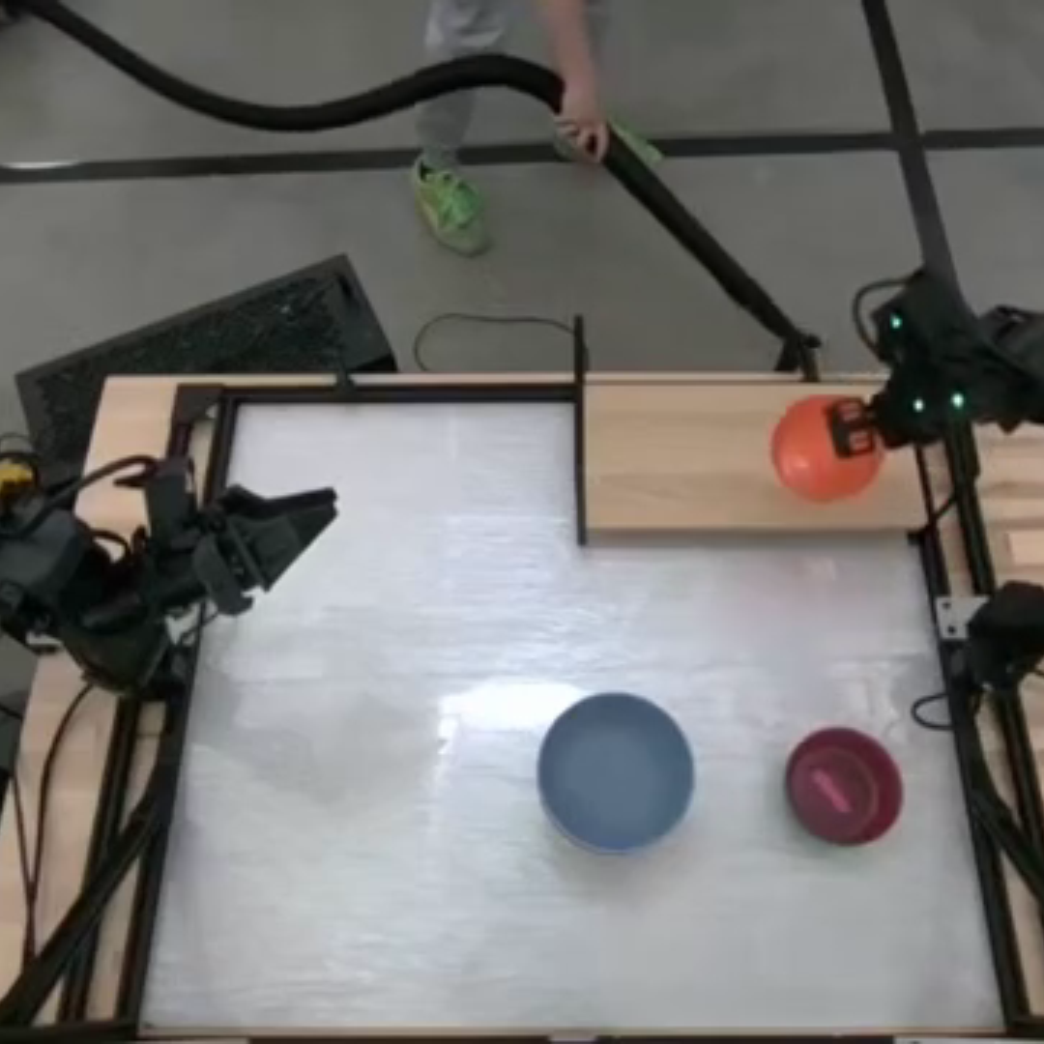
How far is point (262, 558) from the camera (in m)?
0.686
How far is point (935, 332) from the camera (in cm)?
76.7
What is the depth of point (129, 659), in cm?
90.0
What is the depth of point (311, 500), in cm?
74.8
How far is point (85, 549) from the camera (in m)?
0.635
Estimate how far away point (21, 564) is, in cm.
61.4
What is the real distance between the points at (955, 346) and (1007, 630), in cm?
31.0
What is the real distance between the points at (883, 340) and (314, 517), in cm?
53.0
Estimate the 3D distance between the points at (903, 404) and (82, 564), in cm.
70.0
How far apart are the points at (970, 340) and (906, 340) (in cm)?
5.8
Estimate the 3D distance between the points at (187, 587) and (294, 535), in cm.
9.1
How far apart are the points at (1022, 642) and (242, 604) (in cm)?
71.7
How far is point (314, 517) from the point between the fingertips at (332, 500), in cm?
3.6
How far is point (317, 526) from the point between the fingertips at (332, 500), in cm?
3.7
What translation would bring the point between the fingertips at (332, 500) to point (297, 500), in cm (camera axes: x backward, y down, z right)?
-2.1, -0.1, -3.3
